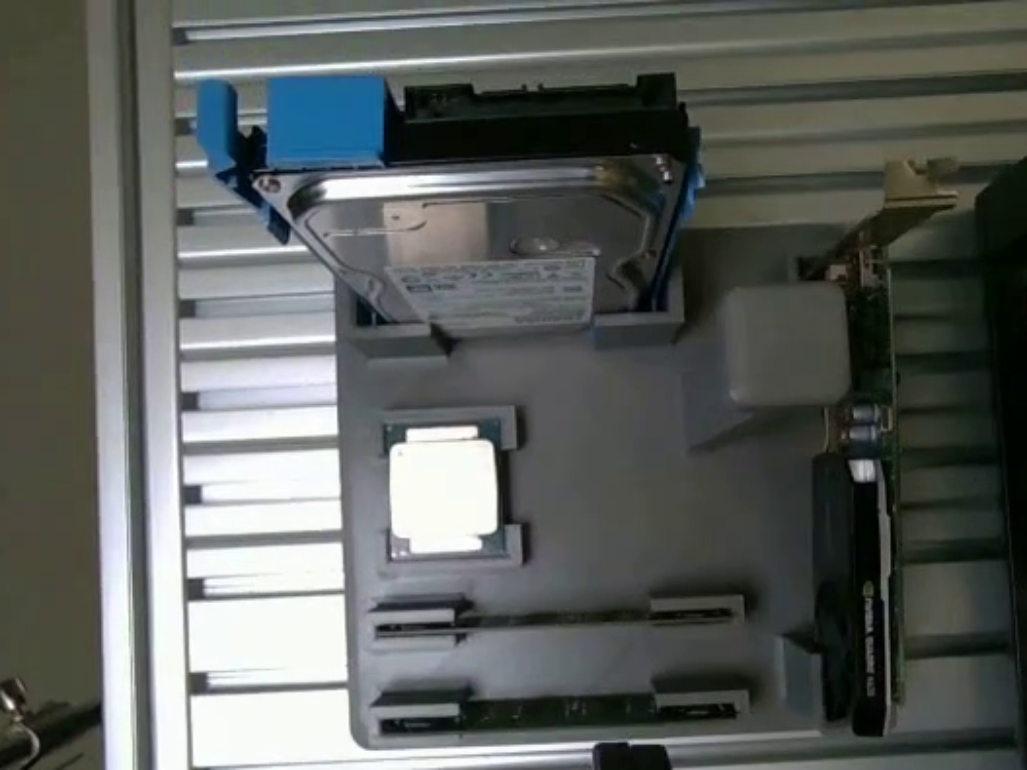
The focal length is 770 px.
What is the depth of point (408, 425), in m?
0.31
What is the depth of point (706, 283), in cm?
32.2
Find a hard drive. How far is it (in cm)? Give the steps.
Position in the image: (490, 213)
Edges: (258, 206), (686, 206)
Span in the image = 686 - 258 = 428 px
Actual span: about 10.8 cm
Depth = focal length * actual span / span in the image = 770 * 10.8 / 428 = 19.4 cm
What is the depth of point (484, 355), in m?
0.32
